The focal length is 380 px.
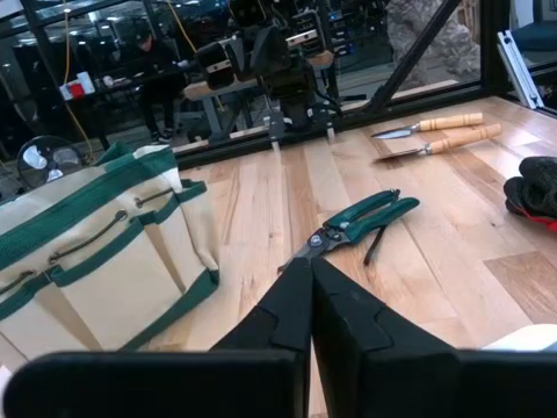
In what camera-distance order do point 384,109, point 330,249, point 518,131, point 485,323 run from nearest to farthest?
point 485,323 < point 330,249 < point 518,131 < point 384,109

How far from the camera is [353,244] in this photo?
0.39m

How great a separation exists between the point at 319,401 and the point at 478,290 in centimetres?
15.4

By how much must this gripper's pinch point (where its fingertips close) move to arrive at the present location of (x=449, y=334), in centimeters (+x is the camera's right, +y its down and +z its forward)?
(11.4, 7.1, 16.1)

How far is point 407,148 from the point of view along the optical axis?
1.838 feet

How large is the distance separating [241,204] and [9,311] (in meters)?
0.30

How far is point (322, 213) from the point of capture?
1.474ft

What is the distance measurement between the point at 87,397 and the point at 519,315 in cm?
30.9

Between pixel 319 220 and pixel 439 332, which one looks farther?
pixel 319 220

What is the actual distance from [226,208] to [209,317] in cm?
20.7

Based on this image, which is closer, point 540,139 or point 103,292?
point 103,292

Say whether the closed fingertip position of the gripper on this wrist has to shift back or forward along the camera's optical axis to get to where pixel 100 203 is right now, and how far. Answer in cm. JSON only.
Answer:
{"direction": "forward", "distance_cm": 19.7}

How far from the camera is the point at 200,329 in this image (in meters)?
0.33

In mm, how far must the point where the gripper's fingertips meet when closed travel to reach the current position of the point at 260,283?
265

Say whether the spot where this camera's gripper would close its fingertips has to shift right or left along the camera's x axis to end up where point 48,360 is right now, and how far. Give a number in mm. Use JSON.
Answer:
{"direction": "left", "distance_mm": 31}

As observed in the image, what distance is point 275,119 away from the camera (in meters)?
0.77

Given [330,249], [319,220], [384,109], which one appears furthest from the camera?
[384,109]

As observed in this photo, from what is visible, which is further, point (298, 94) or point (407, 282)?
point (298, 94)

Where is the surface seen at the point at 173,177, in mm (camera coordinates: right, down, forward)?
(-100, -30, 357)

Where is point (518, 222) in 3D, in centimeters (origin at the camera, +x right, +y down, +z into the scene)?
(22.7, 1.3, 35.4)

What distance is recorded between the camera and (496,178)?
0.43 m

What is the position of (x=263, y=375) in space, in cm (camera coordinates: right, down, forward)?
(-0.1, 1.6, 3.5)

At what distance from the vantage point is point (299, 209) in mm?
470

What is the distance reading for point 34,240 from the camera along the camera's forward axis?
276 mm

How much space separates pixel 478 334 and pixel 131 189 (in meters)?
0.30

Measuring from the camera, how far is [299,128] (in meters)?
0.72

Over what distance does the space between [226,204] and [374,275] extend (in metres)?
0.26
